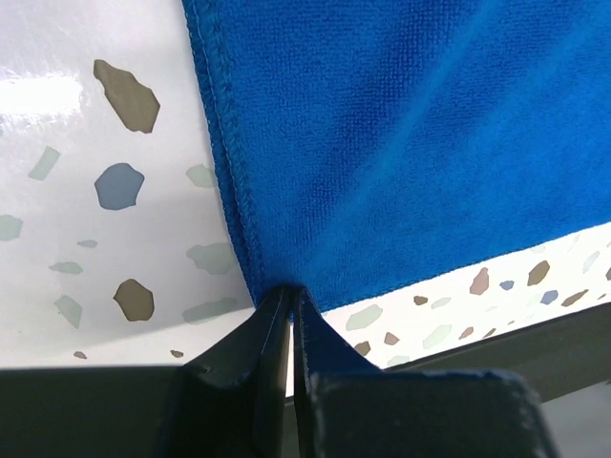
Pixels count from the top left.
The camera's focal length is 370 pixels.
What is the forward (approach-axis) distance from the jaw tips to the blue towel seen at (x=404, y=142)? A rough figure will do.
0.02 meters from the fingertips.
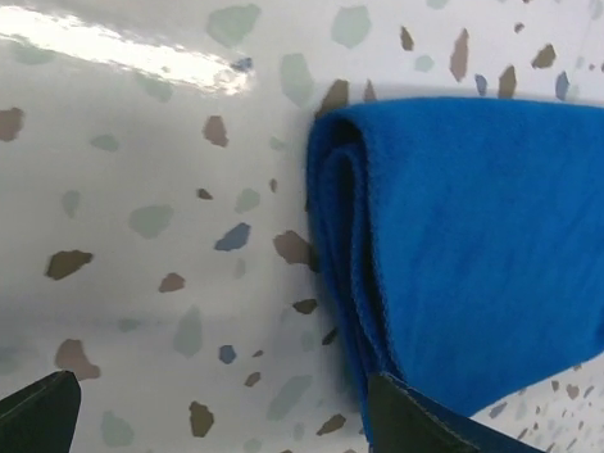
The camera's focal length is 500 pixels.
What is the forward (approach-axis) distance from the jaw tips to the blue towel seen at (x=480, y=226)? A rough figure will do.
0.11 meters from the fingertips.
